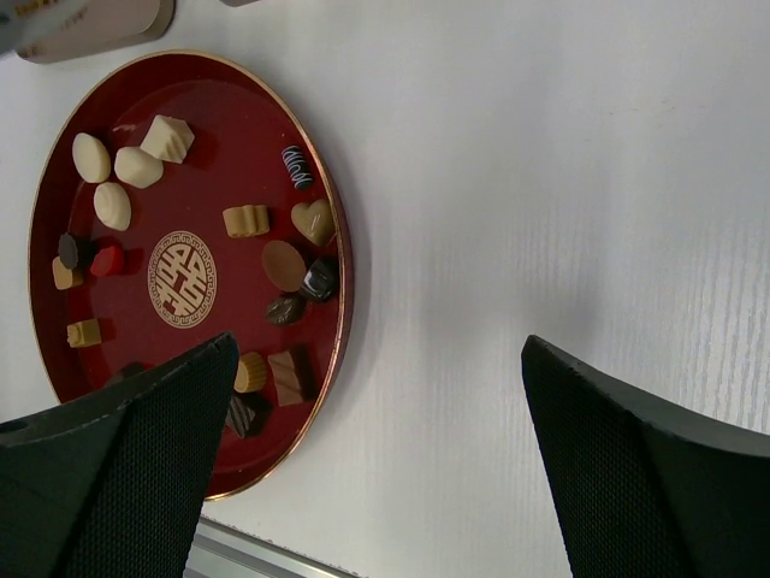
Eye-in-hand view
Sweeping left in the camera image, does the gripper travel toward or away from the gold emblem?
Toward.
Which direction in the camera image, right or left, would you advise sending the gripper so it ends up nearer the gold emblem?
Left.
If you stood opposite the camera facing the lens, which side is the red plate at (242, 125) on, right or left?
Right.
